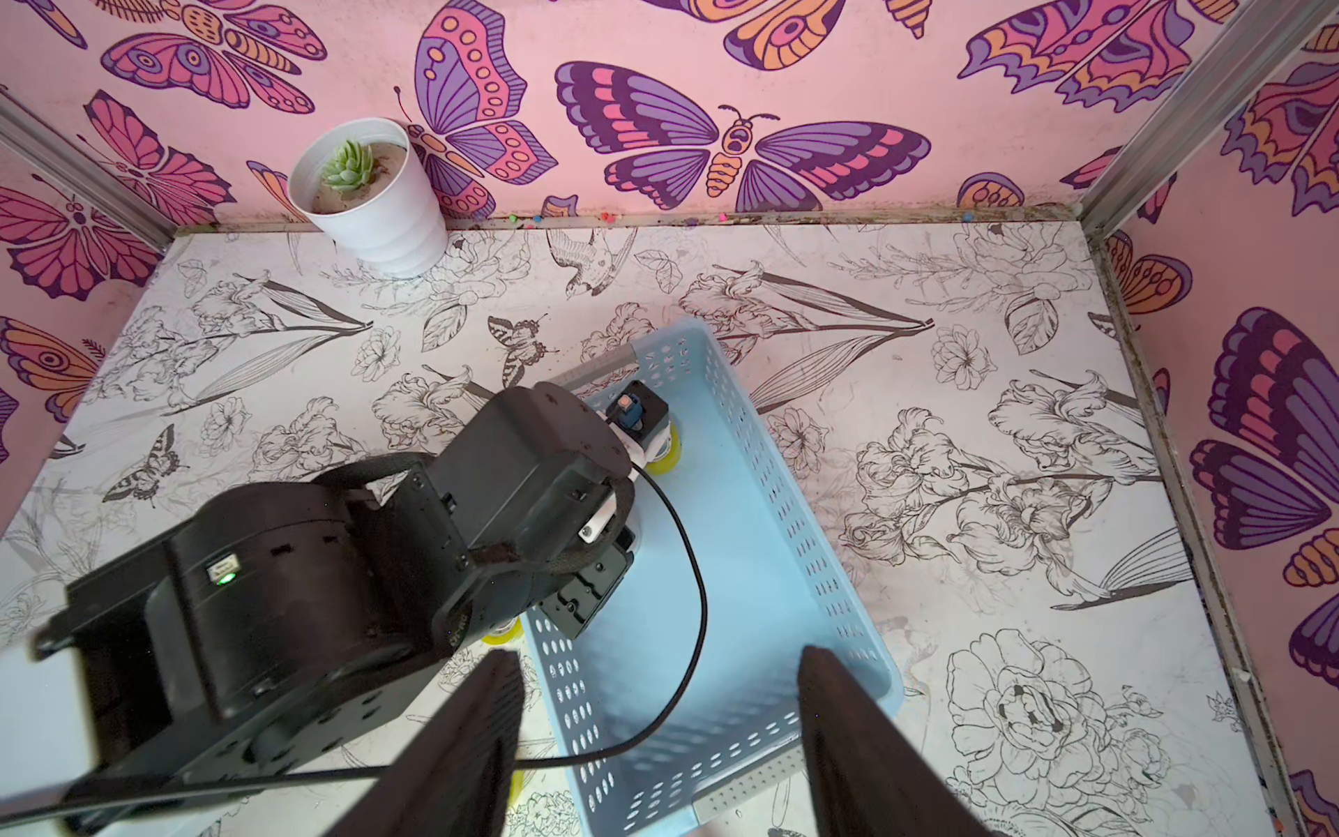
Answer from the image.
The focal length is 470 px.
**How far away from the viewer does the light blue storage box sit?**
385 millimeters

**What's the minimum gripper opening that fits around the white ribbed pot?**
115 millimeters

